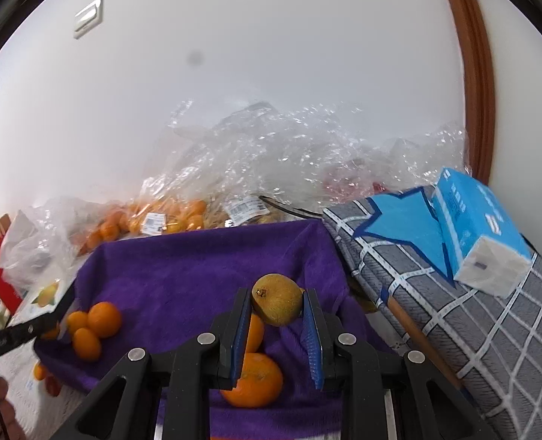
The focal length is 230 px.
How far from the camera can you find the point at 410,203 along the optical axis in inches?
10.00

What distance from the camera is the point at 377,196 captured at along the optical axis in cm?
26.3

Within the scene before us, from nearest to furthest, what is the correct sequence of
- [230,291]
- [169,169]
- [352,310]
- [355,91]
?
[352,310]
[230,291]
[355,91]
[169,169]

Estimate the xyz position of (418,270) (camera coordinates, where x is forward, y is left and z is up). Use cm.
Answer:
(16.1, -12.3, -4.1)

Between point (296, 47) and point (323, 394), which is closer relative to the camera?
point (323, 394)

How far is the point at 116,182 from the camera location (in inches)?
16.60

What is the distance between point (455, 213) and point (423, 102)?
0.295 meters

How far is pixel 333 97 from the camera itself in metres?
0.353

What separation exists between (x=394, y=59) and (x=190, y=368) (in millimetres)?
498

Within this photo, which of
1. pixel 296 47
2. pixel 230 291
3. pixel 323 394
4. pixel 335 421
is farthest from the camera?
pixel 296 47

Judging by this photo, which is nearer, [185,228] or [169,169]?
[185,228]

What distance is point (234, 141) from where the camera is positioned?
1.218 feet

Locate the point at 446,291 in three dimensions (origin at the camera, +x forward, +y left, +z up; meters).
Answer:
(0.138, -0.141, -0.055)

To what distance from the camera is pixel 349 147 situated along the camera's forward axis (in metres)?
0.347

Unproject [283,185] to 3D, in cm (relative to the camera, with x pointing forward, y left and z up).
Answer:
(33.7, -1.8, 5.1)

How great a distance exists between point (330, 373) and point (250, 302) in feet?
0.182

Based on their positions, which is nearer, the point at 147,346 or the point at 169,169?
the point at 147,346

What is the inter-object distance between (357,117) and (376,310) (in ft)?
1.063

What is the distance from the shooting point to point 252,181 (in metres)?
0.349

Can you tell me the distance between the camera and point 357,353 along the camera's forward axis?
0.211ft

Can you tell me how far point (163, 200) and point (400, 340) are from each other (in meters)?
0.399

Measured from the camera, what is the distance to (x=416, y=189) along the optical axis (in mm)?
280

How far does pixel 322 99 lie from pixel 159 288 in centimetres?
38.2
